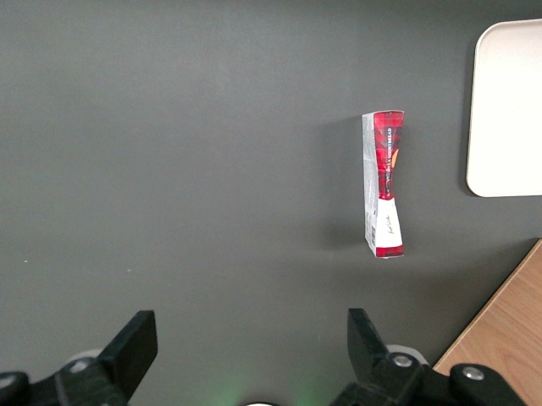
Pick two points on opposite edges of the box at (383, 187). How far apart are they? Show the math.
Physical span ≈ 20.8 cm
Endpoints: (383, 111), (383, 257)
Span in pixels = 257 − 111 = 146 px
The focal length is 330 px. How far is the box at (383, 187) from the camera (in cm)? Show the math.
Depth = focal length × physical span ÷ span in pixels = 330 × 20.8 ÷ 146 = 47.0 cm
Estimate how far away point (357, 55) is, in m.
0.522
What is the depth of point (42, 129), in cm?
58.4
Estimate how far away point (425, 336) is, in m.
0.615
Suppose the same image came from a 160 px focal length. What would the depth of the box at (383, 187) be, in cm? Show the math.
Depth = focal length × physical span ÷ span in pixels = 160 × 20.8 ÷ 146 = 22.8 cm
